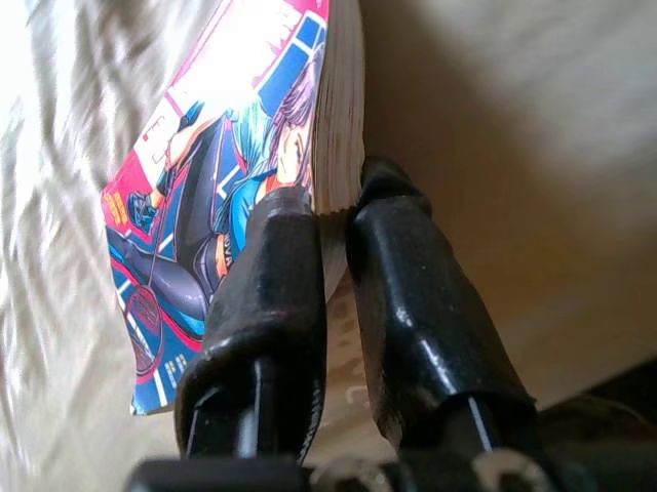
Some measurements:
### How far away does the spot at pixel column 52, row 276 sit from the point where this was shot, in meters?
Approximately 0.315 meters.

### Tell me the distance from the viewpoint to the spot at pixel column 58, row 110. I need it in meters.
The spot at pixel column 58, row 110 sits about 0.287 meters away.

### Does the camera see the spot at pixel column 106, row 410 from a shorter distance than the spot at pixel column 189, row 26? Write 1 for yes and 0 for no.
0

### Find the distance between the spot at pixel column 59, row 384 and the camera. I need it in meters.
Depth: 0.324 meters.

### Please tell me the depth of the spot at pixel column 285, row 41 as seen from the camera. I need it in meters.
The spot at pixel column 285, row 41 sits about 0.136 meters away.

### How far away from the viewer does the spot at pixel column 163, row 257 sit, in meters?
Around 0.218 meters.

### The spot at pixel column 285, row 41 to the spot at pixel column 163, row 257, how far, in meters?
Looks like 0.134 meters.

### what's the real distance the spot at pixel column 58, row 110 to the spot at pixel column 52, row 276
I need it in meters.
Approximately 0.125 meters.

